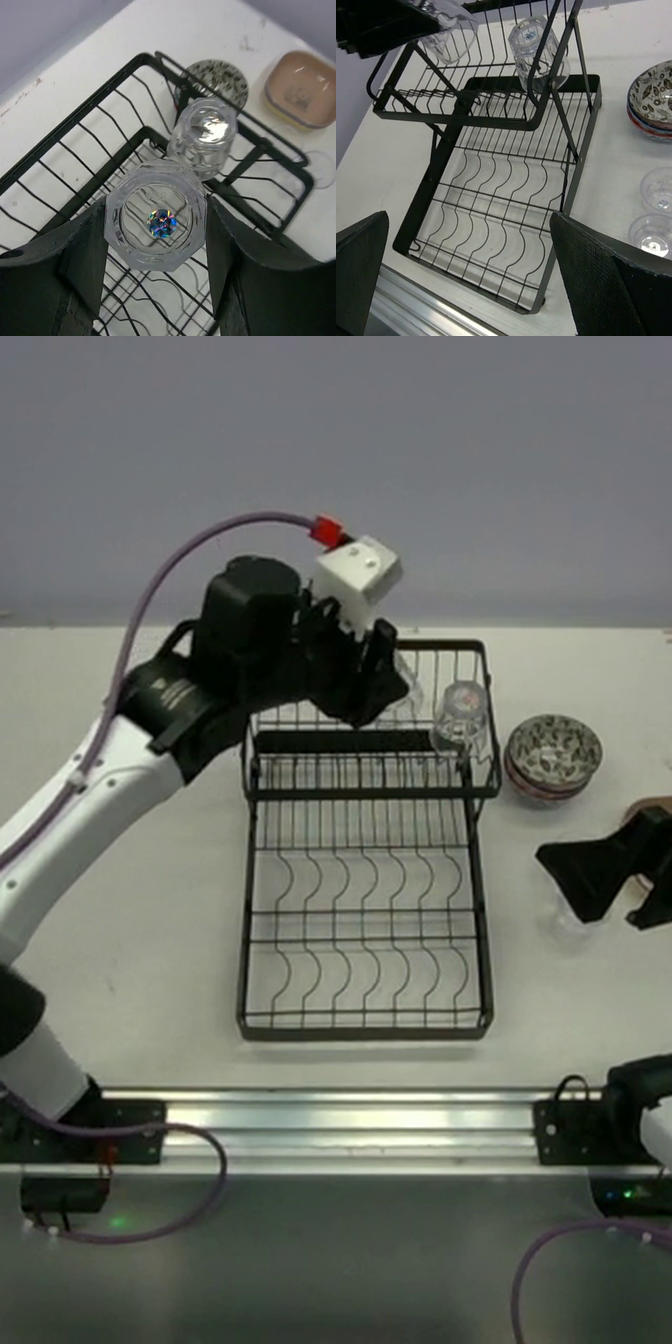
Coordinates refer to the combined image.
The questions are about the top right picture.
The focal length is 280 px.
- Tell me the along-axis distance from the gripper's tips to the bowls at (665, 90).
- 28.1 cm
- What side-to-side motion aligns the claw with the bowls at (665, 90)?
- right: 30.0 cm
